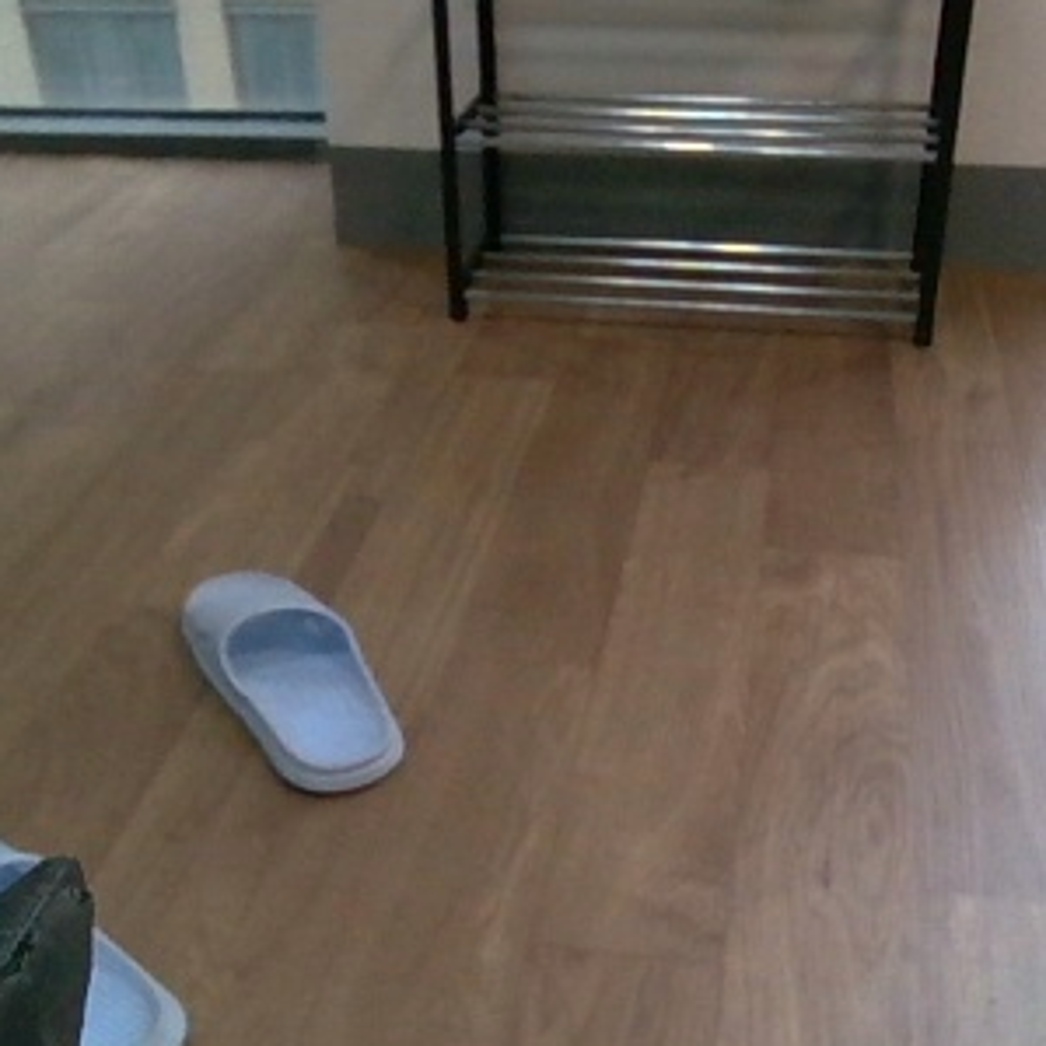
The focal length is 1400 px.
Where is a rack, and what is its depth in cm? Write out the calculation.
Pixel: (620, 274)
Endpoints: (435, 41), (967, 41)
Size in the image = 967 - 435 = 532 px
Actual size ≈ 55.0 cm
Depth = focal length · actual size / size in the image = 1400 · 55.0 / 532 = 144.7 cm
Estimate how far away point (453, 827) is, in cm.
87.8
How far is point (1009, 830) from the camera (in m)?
0.863
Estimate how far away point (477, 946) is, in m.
0.792
